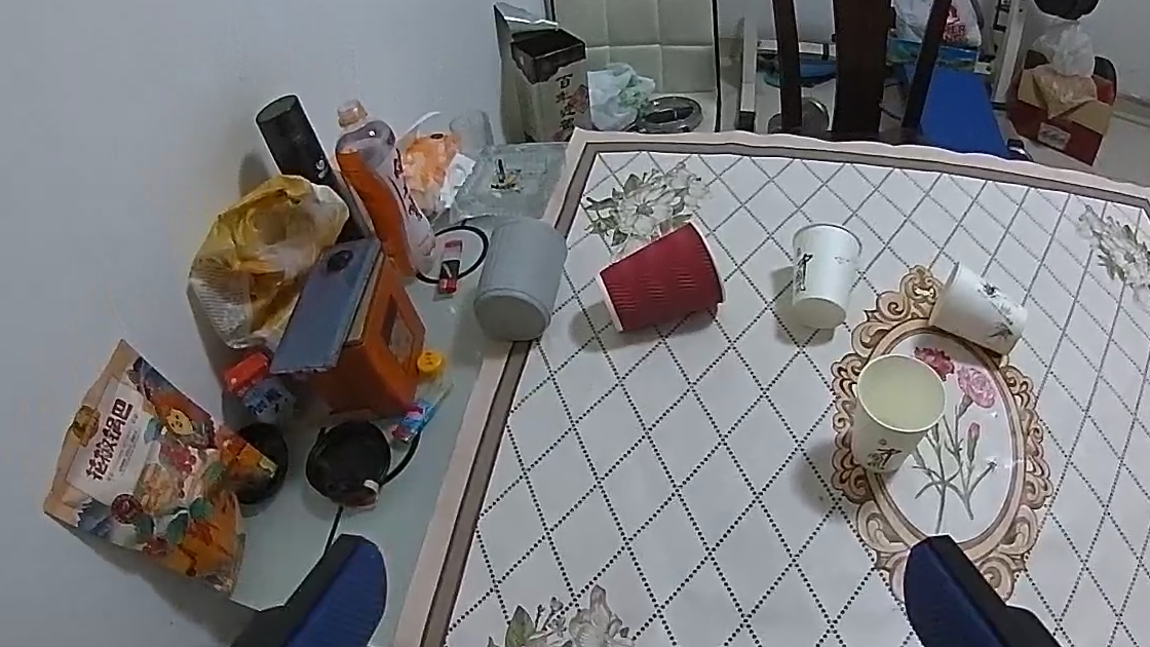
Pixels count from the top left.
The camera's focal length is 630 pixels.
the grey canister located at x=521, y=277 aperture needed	8.1 cm
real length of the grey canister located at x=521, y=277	13.1 cm
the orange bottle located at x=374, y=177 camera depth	61.0 cm
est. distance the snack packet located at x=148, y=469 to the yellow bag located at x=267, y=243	25.4 cm
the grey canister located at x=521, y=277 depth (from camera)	60.6 cm
